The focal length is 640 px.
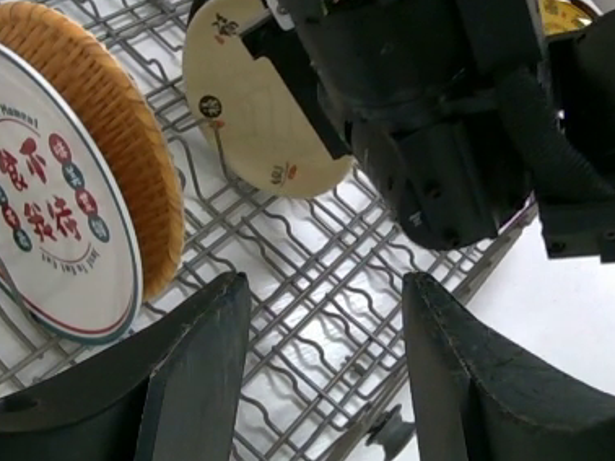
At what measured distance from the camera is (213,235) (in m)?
0.47

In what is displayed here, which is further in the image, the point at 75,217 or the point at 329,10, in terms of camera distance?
the point at 75,217

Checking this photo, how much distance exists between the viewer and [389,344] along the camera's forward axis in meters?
0.45

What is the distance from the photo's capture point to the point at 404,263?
19.62 inches

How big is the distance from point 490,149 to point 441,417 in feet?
0.44

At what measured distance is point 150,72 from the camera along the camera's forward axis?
1.720 ft

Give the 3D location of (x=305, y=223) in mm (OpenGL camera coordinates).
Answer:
(-1, 5, -494)

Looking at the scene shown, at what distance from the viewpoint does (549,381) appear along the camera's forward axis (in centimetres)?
7.9

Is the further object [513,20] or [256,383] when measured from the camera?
[256,383]

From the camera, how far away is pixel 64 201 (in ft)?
1.08

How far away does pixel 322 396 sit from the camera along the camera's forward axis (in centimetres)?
41.9

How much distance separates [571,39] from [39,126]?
240 millimetres

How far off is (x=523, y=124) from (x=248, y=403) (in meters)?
0.28

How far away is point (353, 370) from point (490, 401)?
0.38m

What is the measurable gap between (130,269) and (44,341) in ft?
0.39

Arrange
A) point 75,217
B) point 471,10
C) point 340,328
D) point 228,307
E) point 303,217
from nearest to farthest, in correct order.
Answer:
point 228,307 → point 471,10 → point 75,217 → point 340,328 → point 303,217

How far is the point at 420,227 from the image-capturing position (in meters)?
0.23

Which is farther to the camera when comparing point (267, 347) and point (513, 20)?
point (267, 347)

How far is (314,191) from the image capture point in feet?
1.53

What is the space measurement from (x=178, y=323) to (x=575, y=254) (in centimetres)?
14.5

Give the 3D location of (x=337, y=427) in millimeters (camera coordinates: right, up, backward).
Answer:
(20, -127, -413)

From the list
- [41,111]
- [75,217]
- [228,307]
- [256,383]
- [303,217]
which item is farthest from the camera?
[303,217]

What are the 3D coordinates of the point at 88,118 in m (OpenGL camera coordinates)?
(-0.104, 0.054, -0.307)
